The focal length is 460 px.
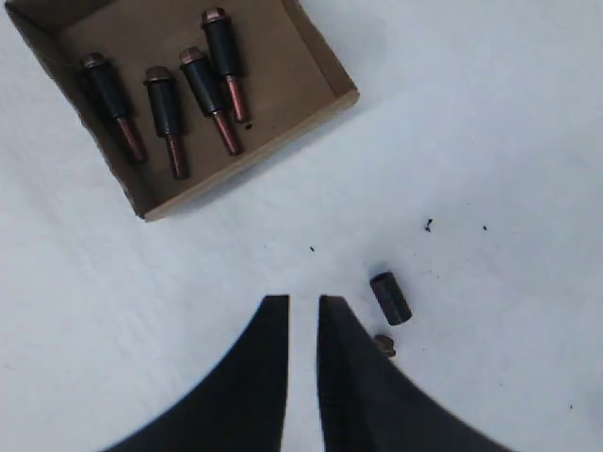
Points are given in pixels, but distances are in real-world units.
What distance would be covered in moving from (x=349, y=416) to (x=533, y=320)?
0.327 metres

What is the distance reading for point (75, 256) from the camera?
32.8 centimetres

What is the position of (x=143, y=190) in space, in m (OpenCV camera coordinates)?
(-0.106, -0.010, 0.311)

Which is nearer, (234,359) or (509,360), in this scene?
(234,359)

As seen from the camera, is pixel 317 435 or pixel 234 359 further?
pixel 317 435

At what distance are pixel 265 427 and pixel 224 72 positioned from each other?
0.923 ft

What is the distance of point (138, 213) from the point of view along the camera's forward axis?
28.2 centimetres

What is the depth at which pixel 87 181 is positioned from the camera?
0.329 metres

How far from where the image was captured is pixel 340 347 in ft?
0.291

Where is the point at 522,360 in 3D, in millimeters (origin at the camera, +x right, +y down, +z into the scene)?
(162, 113, 345)

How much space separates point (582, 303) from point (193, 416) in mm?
362

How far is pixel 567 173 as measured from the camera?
0.351 m

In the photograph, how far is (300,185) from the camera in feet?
1.116

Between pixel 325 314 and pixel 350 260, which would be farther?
pixel 350 260

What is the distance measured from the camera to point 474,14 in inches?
13.76

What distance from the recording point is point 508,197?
34.8cm

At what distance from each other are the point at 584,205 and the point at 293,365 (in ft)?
0.808

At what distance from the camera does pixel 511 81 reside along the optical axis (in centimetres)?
35.0

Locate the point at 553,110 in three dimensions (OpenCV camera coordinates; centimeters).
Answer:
(18.8, -7.1, 35.1)

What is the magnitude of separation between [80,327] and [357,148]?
23.4 centimetres

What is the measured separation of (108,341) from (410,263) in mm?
222
